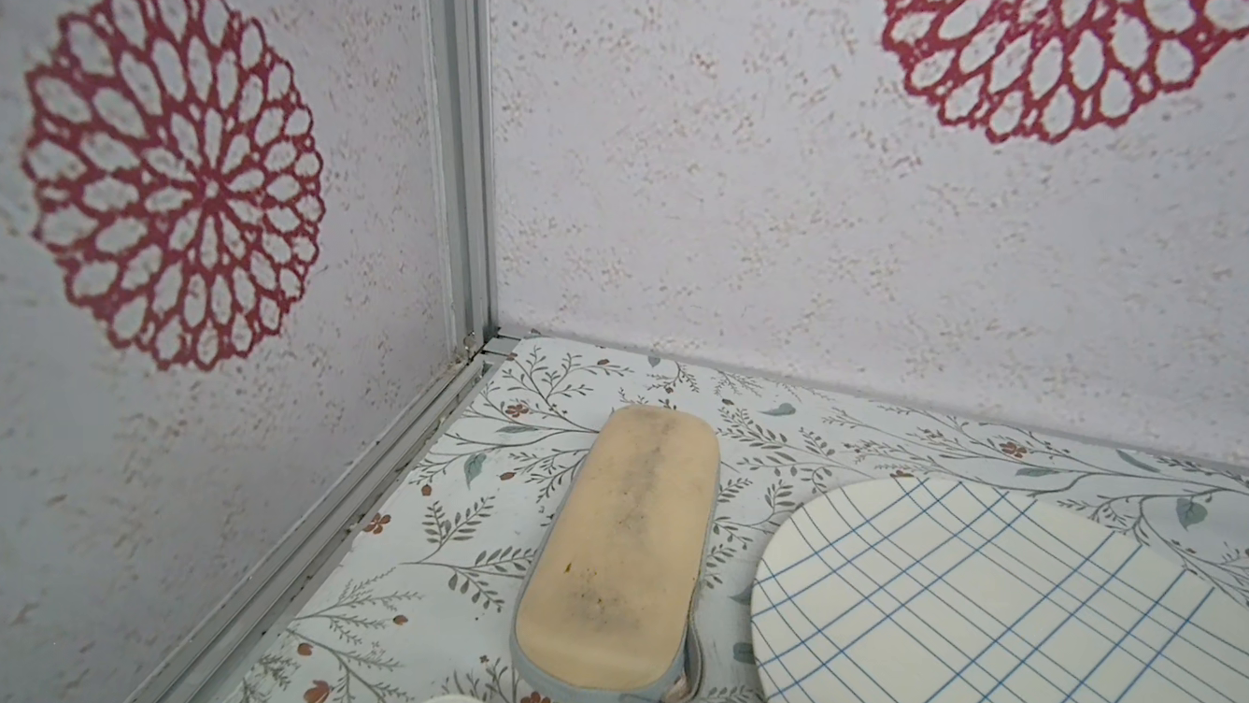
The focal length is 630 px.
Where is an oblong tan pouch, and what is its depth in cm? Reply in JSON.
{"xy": [624, 577], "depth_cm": 27.3}
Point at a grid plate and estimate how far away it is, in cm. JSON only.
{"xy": [1085, 681], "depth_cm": 28.3}
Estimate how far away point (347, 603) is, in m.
0.315
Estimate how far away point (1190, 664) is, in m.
0.292
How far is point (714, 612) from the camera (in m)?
0.316
